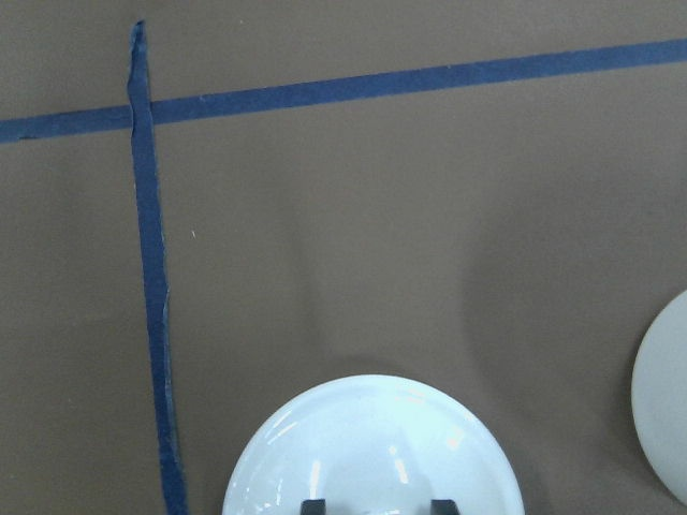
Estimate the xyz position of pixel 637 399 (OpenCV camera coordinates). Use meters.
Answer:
(0.114, 0.054, 0.193)

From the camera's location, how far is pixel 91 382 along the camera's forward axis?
197mm

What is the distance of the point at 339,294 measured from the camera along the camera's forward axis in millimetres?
199

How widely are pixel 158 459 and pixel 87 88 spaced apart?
0.15m

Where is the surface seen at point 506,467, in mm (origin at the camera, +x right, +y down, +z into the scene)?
(60, 76, 182)

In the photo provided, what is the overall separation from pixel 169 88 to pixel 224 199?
0.05 m

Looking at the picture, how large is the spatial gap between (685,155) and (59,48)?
26.4cm

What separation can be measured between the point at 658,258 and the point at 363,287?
119mm

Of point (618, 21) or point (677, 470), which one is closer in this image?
point (677, 470)

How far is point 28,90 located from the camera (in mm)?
207

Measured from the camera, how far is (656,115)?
205mm

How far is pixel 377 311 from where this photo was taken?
19.8 centimetres

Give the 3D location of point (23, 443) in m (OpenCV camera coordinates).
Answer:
(-0.126, 0.072, 0.195)

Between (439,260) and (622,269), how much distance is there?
7.3 cm

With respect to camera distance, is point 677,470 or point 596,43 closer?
point 677,470

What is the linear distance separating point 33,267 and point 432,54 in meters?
0.18

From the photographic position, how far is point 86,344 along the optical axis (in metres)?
0.20

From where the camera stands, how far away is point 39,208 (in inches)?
7.98

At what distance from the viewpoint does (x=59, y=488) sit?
193mm

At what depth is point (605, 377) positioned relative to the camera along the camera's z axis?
19.6 cm
